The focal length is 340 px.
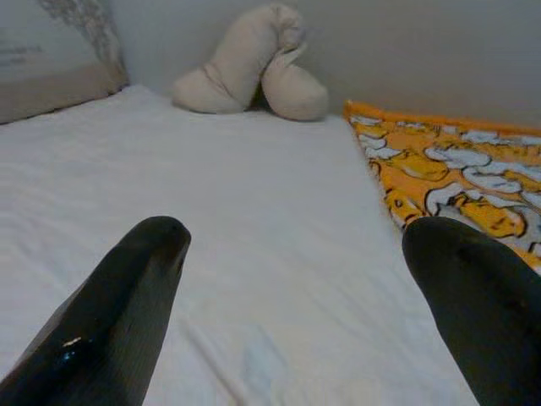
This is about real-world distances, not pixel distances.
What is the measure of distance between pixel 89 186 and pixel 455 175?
66.1 cm

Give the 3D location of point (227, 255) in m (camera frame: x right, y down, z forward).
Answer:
(-0.053, 0.065, 0.403)

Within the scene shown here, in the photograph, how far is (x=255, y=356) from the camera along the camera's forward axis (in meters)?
0.284

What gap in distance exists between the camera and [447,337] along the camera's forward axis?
84 millimetres

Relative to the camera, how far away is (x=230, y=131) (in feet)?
2.699

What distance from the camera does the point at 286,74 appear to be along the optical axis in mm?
941

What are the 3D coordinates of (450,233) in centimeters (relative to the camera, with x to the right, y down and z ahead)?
(4.4, 0.8, 8.5)

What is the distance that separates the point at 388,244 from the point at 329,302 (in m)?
0.149

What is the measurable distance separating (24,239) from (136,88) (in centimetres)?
90.3

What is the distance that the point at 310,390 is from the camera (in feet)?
0.863

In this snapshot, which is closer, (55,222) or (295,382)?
(295,382)

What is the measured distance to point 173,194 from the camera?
53.0 centimetres

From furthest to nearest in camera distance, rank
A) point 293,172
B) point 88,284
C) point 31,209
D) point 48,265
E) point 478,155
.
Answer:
point 478,155 → point 293,172 → point 31,209 → point 48,265 → point 88,284

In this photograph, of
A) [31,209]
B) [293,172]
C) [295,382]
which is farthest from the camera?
[293,172]

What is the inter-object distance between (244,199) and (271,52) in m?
0.584

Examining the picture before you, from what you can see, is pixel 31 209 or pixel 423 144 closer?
pixel 31 209

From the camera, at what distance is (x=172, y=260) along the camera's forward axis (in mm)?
90

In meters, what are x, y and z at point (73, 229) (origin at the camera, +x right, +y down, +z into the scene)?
(-0.246, 0.035, 0.419)

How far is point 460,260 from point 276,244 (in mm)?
360

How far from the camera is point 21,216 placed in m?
0.433

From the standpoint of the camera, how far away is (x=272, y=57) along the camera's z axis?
95.5 centimetres

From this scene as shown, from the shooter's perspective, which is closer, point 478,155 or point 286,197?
point 286,197

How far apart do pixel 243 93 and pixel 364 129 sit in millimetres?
360
